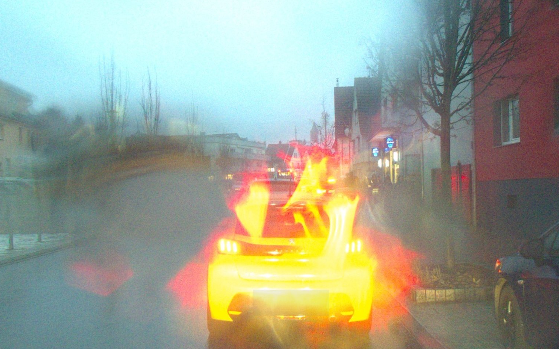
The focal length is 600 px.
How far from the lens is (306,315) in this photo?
5535 mm

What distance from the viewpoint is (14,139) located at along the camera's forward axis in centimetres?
5006

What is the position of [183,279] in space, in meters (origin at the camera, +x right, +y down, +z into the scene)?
(-1.58, 1.64, 9.81)

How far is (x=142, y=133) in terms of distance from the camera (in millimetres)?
30253

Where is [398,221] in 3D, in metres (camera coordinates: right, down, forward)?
(4.36, 1.64, 21.64)

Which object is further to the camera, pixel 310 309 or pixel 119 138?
pixel 119 138

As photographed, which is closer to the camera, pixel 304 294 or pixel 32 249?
pixel 304 294

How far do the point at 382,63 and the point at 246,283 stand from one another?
476 cm

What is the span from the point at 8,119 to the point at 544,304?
165ft

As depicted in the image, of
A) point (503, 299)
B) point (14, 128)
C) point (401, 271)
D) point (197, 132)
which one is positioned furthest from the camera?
point (14, 128)

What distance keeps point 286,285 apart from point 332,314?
1.64ft

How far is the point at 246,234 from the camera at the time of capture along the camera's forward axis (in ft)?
19.0

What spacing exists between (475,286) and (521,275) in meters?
2.98

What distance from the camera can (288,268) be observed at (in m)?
5.65

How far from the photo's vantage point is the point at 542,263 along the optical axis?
4.61 m

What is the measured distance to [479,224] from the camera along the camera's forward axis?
1858cm

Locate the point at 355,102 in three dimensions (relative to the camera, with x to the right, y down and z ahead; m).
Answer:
(6.87, -6.20, 54.01)

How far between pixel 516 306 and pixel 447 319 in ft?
6.08

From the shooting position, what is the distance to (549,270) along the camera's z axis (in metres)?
4.57

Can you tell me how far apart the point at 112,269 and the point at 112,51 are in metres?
15.4

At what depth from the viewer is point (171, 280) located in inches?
377

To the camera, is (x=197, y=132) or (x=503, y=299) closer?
(x=503, y=299)

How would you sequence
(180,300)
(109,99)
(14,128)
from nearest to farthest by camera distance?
(180,300) → (109,99) → (14,128)
